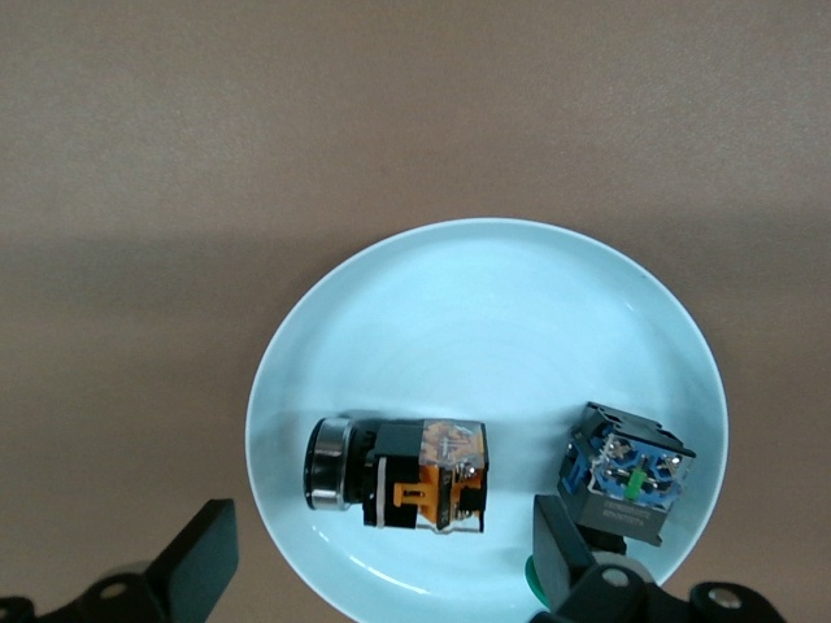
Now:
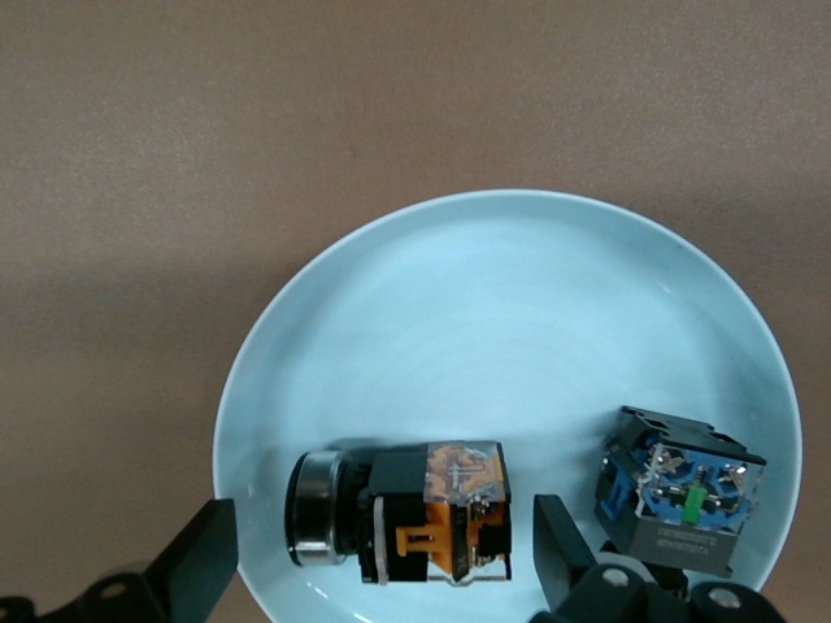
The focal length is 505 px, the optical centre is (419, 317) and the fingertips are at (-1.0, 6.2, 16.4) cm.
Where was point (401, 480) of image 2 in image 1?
[401, 446]
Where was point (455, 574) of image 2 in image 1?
[438, 524]
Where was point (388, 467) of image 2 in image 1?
[390, 436]
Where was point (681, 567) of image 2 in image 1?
[621, 535]
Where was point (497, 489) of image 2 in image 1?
[478, 459]
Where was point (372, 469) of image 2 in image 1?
[377, 436]
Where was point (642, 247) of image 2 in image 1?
[613, 273]
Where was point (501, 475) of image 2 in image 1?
[483, 449]
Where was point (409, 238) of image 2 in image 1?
[424, 249]
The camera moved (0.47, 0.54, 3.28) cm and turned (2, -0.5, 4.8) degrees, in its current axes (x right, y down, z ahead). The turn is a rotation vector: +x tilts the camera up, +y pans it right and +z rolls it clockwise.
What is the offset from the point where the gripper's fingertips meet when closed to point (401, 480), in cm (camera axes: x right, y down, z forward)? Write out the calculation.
In image 1: (401, 446)
Lens distortion: small
Corrected for the turn = (401, 446) rotated by (-2, 0.5, -4.8) degrees = (417, 466)
Disparity in x = 417 − 401 = 16 px
Pixels from centre = 417 − 419 = -2 px
Depth = (focal length × move right − pixels from centre × move ahead) ÷ disparity = (505 × 0.47 − (-2) × 3.28) ÷ 16 = (237.35 − (-6.56)) ÷ 16 = 243.91 ÷ 16 = 15.2 cm
Right of the camera = (x − centre x) × depth ÷ focal length = (401 − 419) × 15.2 ÷ 505 = -0.5 cm
Down from the camera = (y − centre y) × depth ÷ focal length = (480 − 317) × 15.2 ÷ 505 = 4.9 cm
From the fingertips = (right, down, depth) − fingertips = (-0.5, 4.9, 15.2) − (-1.0, 6.2, 16.4) = (0.5, -1.3, -1.2) cm
Between the fingers? maybe
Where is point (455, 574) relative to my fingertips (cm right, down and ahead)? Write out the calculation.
In image 1: (438, 524)
Lens distortion: small
Corrected for the turn = (438, 524) rotated by (-2, 0.5, -4.8) degrees = (461, 542)
Disparity in y = 542 − 574 = -32 px
Pixels from centre = 542 − 317 = 225 px
Depth = (focal length × move down − pixels from centre × move ahead) ÷ disparity = (505 × 0.54 − 225 × 3.28) ÷ (-32) = (272.7 − 738) ÷ (-32) = -465.3 ÷ (-32) = 14.5 cm
Right of the camera = (x − centre x) × depth ÷ focal length = (455 − 419) × 14.5 ÷ 505 = 1.0 cm
Down from the camera = (y − centre y) × depth ÷ focal length = (574 − 317) × 14.5 ÷ 505 = 7.4 cm
From the fingertips = (right, down, depth) − fingertips = (1.0, 7.4, 14.5) − (-1.0, 6.2, 16.4) = (2.0, 1.2, -1.9) cm
Between the fingers? maybe
